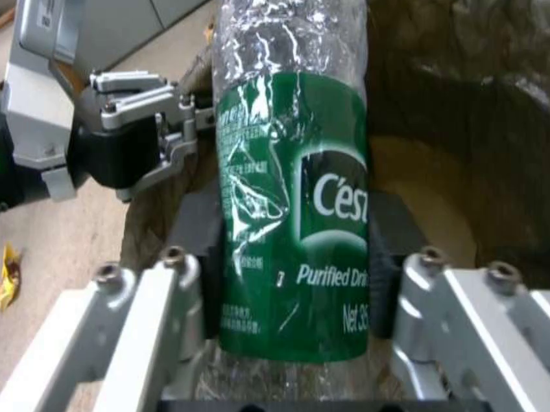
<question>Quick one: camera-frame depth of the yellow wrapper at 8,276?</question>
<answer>3.3 ft</answer>
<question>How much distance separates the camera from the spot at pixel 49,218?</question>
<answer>3.9 ft</answer>
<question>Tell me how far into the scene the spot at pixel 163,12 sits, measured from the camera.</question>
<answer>5.9 ft</answer>
